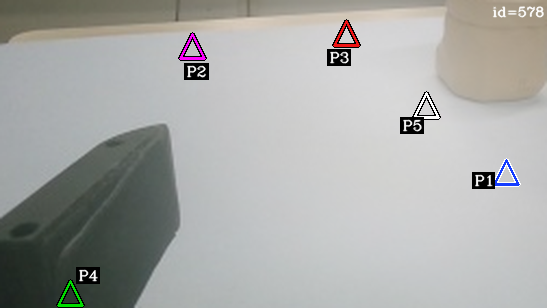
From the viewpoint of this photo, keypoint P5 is 32.9 centimetres away.
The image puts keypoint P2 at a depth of 41.8 centimetres.
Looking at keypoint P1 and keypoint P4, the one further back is keypoint P1.
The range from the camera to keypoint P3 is 45.0 centimetres.
